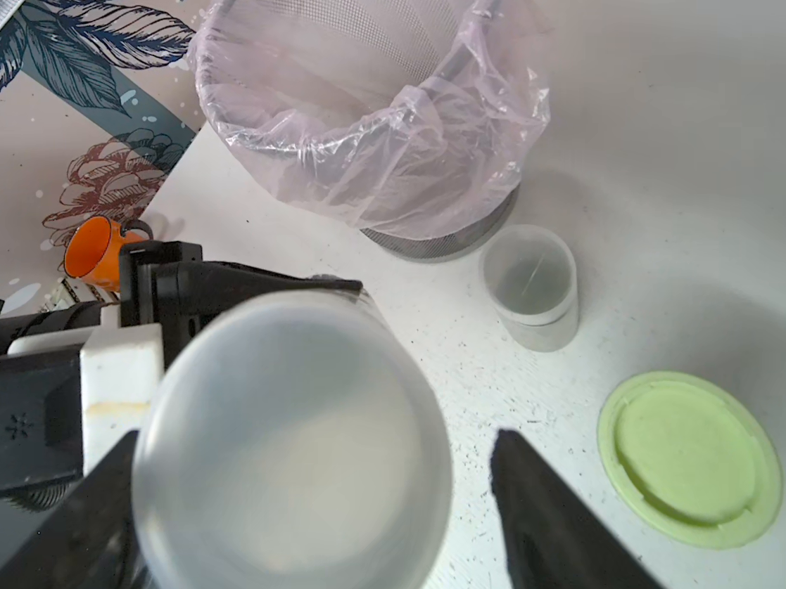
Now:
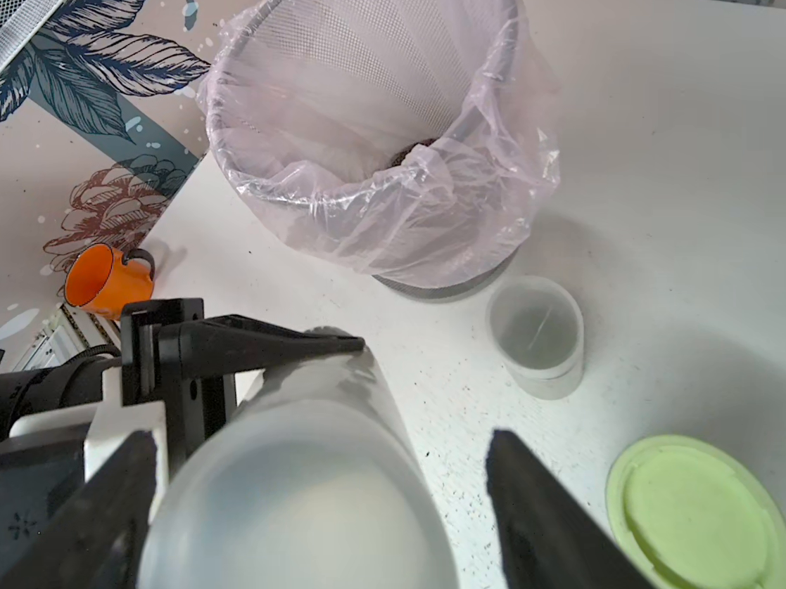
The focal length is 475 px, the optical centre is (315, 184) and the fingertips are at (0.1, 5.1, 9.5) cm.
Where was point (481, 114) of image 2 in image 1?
[470, 52]
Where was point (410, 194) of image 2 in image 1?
[399, 136]
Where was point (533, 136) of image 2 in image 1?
[523, 76]
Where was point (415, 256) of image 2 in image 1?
[407, 208]
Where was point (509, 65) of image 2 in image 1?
[498, 1]
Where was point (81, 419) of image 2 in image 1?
[78, 339]
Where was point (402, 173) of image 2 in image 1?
[389, 115]
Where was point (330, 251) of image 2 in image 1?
[320, 199]
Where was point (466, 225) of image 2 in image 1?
[458, 174]
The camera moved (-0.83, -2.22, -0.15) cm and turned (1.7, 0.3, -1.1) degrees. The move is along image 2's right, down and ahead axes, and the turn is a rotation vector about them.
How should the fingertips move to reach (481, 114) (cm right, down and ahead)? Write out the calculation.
In image 1: (470, 52)
Lens distortion: small, but non-square pixels can throw off triangulation
Estimated depth: about 26.7 cm
Right of the camera: about 9.3 cm
Down from the camera: about -3.6 cm
From the fingertips = (right, down, depth) - fingertips = (9.3, -3.6, 26.7) - (0.1, 5.1, 9.5) = (9.2, -8.7, 17.2) cm
Between the fingers? no
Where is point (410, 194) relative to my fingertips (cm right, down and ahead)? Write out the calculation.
In image 1: (399, 136)
Lens distortion: small, but non-square pixels can throw off triangulation
Estimated depth: about 27.6 cm
Right of the camera = (x - centre x) * depth / focal length = (410 - 315) * 27.6 / 475 = 5.5 cm
Down from the camera = (y - centre y) * depth / focal length = (194 - 184) * 27.6 / 475 = 0.6 cm
From the fingertips = (right, down, depth) - fingertips = (5.5, 0.6, 27.6) - (0.1, 5.1, 9.5) = (5.4, -4.5, 18.1) cm
Between the fingers? no
